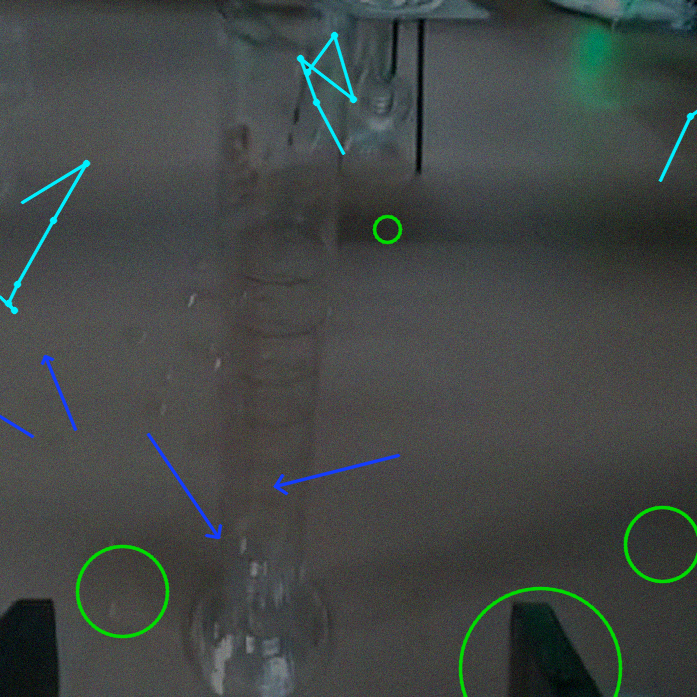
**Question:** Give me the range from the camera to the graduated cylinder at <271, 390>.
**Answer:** 266mm

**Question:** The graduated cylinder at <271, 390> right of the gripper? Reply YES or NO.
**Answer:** NO

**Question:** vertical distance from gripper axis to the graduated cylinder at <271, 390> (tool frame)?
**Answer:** Up by 27mm

